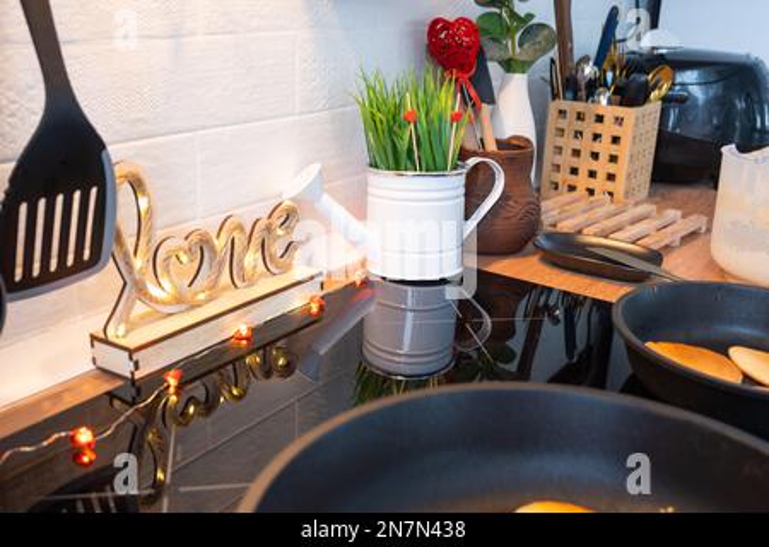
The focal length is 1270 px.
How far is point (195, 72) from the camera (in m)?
1.276
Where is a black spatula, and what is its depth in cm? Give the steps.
Location: (486, 99)
Endpoints: (481, 48), (491, 151)
Span in the image = √((491 - 481)² + (151 - 48)²) = 103 px
Real span ≈ 12.7 cm
Depth = focal length × real span / span in the image = 1270 × 12.7 / 103 = 156.6 cm
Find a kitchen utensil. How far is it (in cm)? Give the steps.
Location: (590, 260)
Endpoints: (535, 245), (660, 265)
Span in the image = √((660 - 535)² + (265 - 245)²) = 127 px
Real span ≈ 15.0 cm
Depth = focal length × real span / span in the image = 1270 × 15.0 / 127 = 150.0 cm
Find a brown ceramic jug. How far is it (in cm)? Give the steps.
Location: (513, 200)
Endpoints: (504, 253), (506, 139)
Span in the image = √((506 - 504)² + (253 - 139)²) = 114 px
Real span ≈ 13.7 cm
Depth = focal length × real span / span in the image = 1270 × 13.7 / 114 = 152.6 cm
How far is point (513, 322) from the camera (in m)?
1.359
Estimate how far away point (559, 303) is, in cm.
141.1
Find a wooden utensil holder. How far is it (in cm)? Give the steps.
Location: (600, 149)
Endpoints: (545, 154), (655, 146)
Span in the image = √((655 - 545)² + (154 - 146)²) = 110 px
Real span ≈ 15.2 cm
Depth = focal length × real span / span in the image = 1270 × 15.2 / 110 = 175.5 cm
